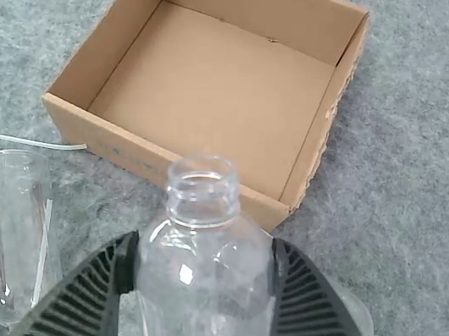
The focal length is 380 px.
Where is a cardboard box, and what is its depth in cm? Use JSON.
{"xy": [233, 70], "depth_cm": 30.5}
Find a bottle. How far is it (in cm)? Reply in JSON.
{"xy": [205, 269], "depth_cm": 13.0}
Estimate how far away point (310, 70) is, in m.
0.303
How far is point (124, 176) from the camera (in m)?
0.267
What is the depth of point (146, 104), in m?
0.291
